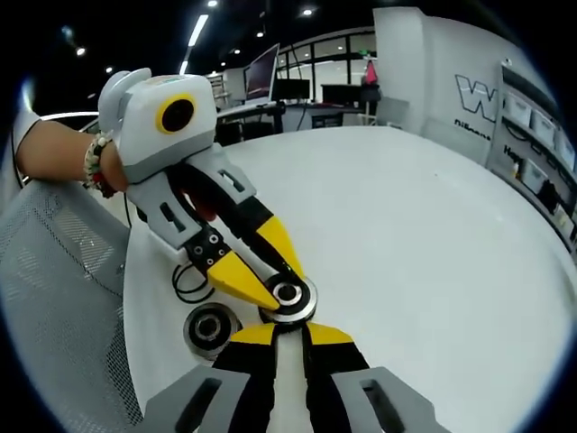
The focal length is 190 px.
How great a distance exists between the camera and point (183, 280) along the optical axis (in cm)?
15.7

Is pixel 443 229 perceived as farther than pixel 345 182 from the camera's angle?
No

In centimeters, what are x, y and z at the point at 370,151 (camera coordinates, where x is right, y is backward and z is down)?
(21.2, -44.3, -20.6)

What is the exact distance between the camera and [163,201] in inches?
3.88

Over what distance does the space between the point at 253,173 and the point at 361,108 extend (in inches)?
91.92

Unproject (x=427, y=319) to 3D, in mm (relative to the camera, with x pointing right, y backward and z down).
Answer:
(114, -115, 75)

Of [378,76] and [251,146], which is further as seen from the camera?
[378,76]

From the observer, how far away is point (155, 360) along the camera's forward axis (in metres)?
0.094

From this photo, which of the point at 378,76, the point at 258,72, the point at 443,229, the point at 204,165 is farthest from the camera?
the point at 378,76

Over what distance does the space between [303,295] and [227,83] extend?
18.449ft

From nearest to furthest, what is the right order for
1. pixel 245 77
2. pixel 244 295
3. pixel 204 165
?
pixel 244 295 < pixel 204 165 < pixel 245 77

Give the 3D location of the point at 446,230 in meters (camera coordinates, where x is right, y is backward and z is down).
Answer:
(0.213, -0.197, 0.002)

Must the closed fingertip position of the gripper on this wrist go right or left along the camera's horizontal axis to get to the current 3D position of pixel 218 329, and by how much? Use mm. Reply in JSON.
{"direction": "left", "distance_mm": 50}

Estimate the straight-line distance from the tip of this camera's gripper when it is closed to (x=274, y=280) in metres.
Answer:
0.031

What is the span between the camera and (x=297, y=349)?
0.112 m

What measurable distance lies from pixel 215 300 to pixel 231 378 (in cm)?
10.4

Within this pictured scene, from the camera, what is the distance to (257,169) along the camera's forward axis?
1.139 ft

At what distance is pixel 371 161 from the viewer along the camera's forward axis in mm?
379

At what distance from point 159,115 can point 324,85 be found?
12.073 feet

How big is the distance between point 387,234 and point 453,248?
0.313ft

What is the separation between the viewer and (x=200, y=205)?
0.504 ft

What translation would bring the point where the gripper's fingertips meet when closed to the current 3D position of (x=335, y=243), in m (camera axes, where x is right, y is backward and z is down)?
(0.042, -0.065, -0.047)

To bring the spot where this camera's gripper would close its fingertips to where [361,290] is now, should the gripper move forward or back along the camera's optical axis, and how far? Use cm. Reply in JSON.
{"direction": "forward", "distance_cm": 2.0}

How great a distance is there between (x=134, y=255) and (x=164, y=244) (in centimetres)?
15.3

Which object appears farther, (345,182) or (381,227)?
(345,182)

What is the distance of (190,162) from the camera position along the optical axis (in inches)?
4.77

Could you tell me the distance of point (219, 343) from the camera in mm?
98
